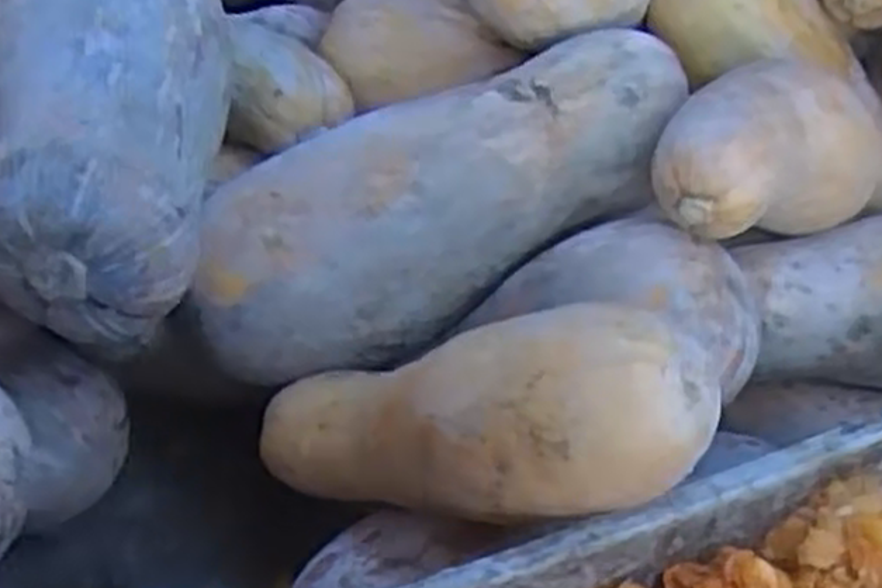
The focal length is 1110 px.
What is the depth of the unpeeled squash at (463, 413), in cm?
68.1
